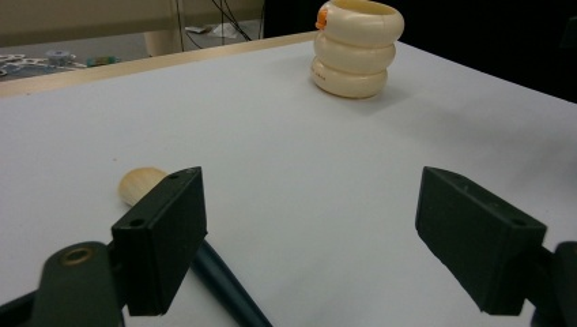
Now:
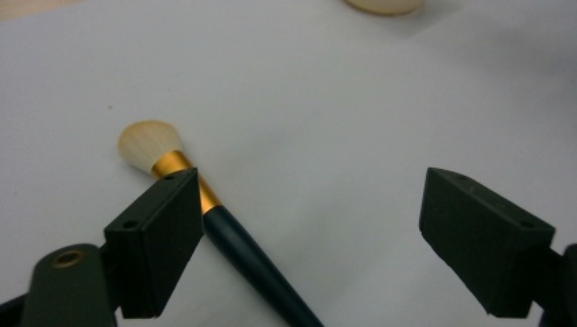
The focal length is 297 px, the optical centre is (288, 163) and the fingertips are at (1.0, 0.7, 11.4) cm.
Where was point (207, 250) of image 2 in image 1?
[192, 284]
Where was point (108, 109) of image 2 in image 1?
[112, 161]
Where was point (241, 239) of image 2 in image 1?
[225, 276]
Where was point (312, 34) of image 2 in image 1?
[289, 110]
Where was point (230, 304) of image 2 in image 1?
out of view
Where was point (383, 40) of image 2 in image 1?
[347, 116]
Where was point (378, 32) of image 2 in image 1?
[345, 110]
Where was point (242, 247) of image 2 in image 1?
[225, 283]
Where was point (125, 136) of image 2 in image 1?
[126, 180]
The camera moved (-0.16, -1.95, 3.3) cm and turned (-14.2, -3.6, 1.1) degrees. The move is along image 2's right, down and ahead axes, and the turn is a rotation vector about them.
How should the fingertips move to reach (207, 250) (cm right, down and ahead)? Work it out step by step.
In image 1: (192, 284)
Lens distortion: small
With the camera's turn undone = (192, 284) rotated by (14.2, 3.6, -1.1) degrees = (219, 205)
Parallax in y = 205 - 250 = -45 px
Pixels from centre = 205 - 163 = 42 px
Depth = (focal length * move down - pixels from centre * move ahead) / parallax = (297 * (-1.95) - 42 * 3.3) / (-45) = (-579.15 - 138.6) / (-45) = -717.75 / (-45) = 15.9 cm
Right of the camera = (x - centre x) * depth / focal length = (207 - 288) * 15.9 / 297 = -4.3 cm
Down from the camera = (y - centre y) * depth / focal length = (250 - 163) * 15.9 / 297 = 4.7 cm
Offset = (right, down, depth) - fingertips = (-4.3, 4.7, 15.9) - (1.0, 0.7, 11.4) = (-5.3, 4.0, 4.5) cm
If I closed now, would that point be between the fingertips? no
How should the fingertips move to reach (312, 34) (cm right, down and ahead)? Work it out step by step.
In image 1: (289, 110)
Lens distortion: small
With the camera's turn undone = (289, 110) rotated by (14.2, 3.6, -1.1) degrees = (307, 28)
Parallax in y = 28 - 34 = -6 px, too small to triangulate
Depth by eye: about 28.5 cm
Right of the camera = (x - centre x) * depth / focal length = (312 - 288) * 28.5 / 297 = 2.3 cm
Down from the camera = (y - centre y) * depth / focal length = (34 - 163) * 28.5 / 297 = -12.4 cm
Offset = (right, down, depth) - fingertips = (2.3, -12.4, 28.5) - (1.0, 0.7, 11.4) = (1.3, -13.1, 17.1) cm
If I closed now, would that point be between the fingertips? no
